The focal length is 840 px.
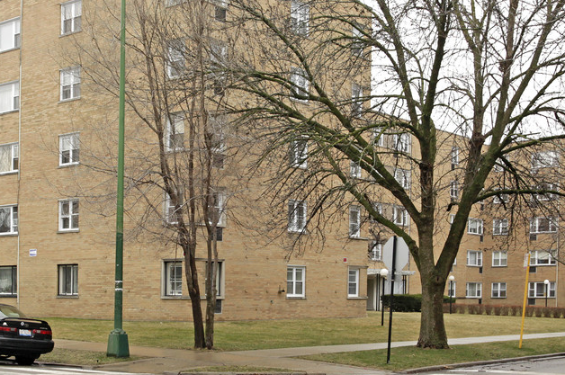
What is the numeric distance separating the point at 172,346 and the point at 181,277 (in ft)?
35.1

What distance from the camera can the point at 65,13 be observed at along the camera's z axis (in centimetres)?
3745

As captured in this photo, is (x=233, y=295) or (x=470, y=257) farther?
(x=470, y=257)

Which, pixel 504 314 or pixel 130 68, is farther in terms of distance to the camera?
pixel 504 314

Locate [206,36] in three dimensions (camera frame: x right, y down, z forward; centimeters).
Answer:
(-188, -375, 2076)

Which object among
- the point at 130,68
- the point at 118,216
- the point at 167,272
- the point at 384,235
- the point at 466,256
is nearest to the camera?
the point at 118,216

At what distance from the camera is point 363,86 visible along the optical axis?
22405 mm

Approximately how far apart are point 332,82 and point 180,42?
15.7 ft

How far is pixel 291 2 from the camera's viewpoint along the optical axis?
69.1 ft

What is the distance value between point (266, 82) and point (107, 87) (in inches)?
172

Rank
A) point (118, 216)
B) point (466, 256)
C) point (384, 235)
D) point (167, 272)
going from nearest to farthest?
point (118, 216) → point (167, 272) → point (384, 235) → point (466, 256)

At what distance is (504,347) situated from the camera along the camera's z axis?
24892 mm

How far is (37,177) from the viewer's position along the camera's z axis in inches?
1501

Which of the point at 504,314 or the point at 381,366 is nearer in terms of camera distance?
the point at 381,366

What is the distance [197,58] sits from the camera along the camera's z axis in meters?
20.3

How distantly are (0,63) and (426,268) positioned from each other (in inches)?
1041

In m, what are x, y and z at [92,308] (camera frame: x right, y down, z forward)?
(-7.99, 5.10, 35.44)

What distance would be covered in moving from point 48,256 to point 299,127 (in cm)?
2084

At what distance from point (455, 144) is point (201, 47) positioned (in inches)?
291

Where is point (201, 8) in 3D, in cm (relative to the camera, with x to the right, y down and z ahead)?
(-198, -440, 2054)

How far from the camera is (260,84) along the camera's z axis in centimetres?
2256

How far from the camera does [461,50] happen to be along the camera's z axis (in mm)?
20750

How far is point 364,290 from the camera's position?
140ft
